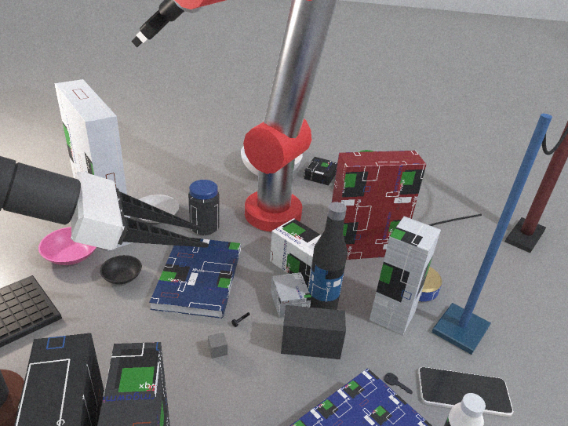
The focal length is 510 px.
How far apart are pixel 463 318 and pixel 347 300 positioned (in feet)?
0.707

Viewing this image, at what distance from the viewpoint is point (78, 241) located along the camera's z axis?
0.599 meters

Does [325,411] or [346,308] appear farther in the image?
[346,308]

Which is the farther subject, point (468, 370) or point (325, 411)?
point (468, 370)

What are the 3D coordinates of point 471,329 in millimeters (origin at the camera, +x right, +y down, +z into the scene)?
(348, 215, 937)

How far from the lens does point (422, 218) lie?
1.245 meters

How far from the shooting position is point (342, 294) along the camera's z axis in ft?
3.312

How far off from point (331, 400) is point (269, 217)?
0.489m

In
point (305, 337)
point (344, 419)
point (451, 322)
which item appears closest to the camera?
point (344, 419)

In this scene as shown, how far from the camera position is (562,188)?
4.627 ft

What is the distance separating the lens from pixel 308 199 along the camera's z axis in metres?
1.278

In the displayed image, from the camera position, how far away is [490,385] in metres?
0.846

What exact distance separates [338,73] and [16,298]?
1491mm

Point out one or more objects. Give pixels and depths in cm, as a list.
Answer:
- cube (217, 345): 85.1 cm
- bottle (329, 260): 87.8 cm
- bowl (63, 248): 105.9 cm

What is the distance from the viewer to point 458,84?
2024mm

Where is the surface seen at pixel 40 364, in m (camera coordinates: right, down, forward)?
(-0.277, 0.173, 0.579)

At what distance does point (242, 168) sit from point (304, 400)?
725 millimetres

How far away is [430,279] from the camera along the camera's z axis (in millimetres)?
1011
